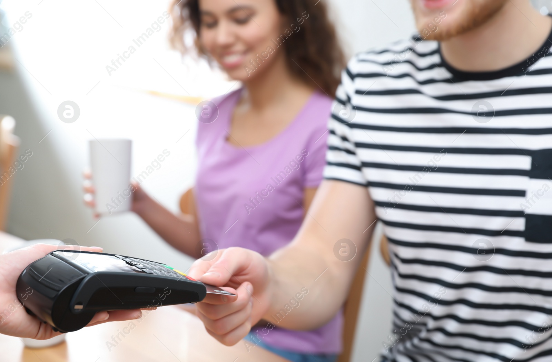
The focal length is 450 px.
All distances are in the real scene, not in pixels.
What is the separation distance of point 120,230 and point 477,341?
165cm

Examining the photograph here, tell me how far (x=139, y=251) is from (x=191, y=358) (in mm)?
1415

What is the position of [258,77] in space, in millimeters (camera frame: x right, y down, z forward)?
(-39, -234, 1012)

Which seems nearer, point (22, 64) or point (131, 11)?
point (131, 11)

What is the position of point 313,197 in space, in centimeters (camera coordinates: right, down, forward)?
(7, 3, 88)

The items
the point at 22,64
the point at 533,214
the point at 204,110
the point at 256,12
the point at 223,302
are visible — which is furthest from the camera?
the point at 22,64

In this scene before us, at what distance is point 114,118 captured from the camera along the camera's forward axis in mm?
1834

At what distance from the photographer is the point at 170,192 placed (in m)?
1.71

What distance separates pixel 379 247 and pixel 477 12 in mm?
423

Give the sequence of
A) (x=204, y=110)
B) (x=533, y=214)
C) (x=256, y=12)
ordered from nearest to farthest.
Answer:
(x=533, y=214)
(x=256, y=12)
(x=204, y=110)

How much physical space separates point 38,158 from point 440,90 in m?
2.22

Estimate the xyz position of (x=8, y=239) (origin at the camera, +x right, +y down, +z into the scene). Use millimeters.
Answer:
(-517, 112, 864)

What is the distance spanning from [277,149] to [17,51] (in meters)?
1.93

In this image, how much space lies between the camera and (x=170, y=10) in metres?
1.11

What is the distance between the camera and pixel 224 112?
3.59ft

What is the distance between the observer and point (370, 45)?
116 cm

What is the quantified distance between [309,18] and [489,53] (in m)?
0.55

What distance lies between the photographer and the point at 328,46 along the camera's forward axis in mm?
1067

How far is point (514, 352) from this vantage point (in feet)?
1.80

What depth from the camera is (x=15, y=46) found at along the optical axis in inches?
88.1

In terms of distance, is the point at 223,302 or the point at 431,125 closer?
the point at 223,302

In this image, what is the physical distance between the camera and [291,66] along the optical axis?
1039mm
